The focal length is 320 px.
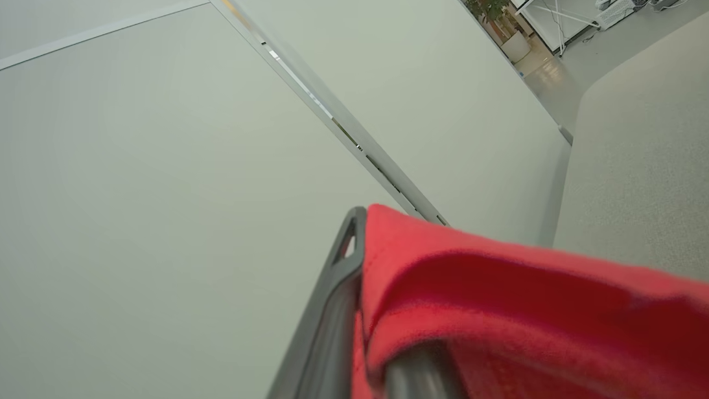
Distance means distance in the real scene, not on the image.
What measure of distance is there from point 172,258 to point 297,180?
0.883 ft

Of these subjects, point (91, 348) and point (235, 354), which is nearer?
point (91, 348)

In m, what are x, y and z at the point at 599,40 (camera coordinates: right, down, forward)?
(2.462, -1.598, 3.000)

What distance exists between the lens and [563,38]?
3.550 metres

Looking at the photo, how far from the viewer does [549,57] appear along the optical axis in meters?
3.939

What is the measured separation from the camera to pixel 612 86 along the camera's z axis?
98.7 centimetres

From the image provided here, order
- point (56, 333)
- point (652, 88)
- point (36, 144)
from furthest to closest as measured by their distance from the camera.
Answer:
1. point (652, 88)
2. point (36, 144)
3. point (56, 333)

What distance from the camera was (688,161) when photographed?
0.503 m

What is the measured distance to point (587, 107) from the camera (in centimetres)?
101.2

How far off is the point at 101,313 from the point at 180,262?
0.117 metres

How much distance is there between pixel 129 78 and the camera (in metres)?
0.558

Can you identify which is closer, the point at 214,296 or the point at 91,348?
the point at 91,348

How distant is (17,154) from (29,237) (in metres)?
0.128

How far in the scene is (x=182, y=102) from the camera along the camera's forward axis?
23.29 inches

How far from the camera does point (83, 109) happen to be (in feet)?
1.641

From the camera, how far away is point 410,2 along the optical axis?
1154 mm

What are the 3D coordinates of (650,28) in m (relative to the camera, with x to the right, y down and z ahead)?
(2.342, -1.353, 2.315)

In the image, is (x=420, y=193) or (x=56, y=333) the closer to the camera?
(x=56, y=333)

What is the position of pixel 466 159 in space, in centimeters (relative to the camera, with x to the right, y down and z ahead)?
(34.9, -12.5, 96.6)

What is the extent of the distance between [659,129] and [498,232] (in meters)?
0.437

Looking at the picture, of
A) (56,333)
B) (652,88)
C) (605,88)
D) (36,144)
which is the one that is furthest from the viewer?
(605,88)

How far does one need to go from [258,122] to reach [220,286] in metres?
0.339

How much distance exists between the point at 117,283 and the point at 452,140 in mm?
881
